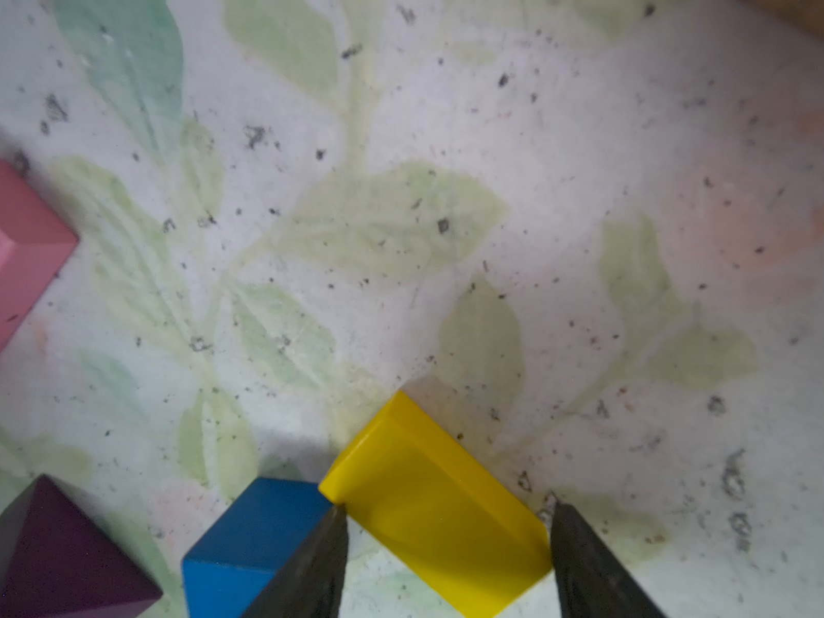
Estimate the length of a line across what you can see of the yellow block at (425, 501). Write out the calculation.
Actual size: about 6.1 cm
Edge pixels: (356, 437), (523, 592)
Apparent size = sqrt((523 - 356)^2 + (592 - 437)^2) = 228 px
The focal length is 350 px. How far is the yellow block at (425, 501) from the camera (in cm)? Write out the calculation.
Depth = focal length * actual size / apparent size = 350 * 6.1 / 228 = 9.4 cm
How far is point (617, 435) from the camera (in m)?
0.098
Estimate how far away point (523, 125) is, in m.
0.082
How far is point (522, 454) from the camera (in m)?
0.102
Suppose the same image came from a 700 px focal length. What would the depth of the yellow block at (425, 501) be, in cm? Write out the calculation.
Depth = focal length * actual size / apparent size = 700 * 6.1 / 228 = 18.7 cm
